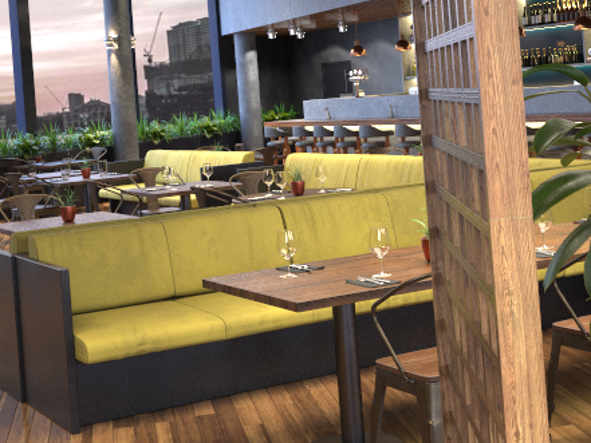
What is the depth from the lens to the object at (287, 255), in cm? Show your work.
Edges: (287, 228), (287, 277)
Actual span across the line of sight: about 22.0 cm
Apparent span = 277 - 228 = 49 px
Focal length: about 1190 px
Distance from the camera = focal length * actual span / apparent span = 1190 * 22.0 / 49 = 534.3 cm
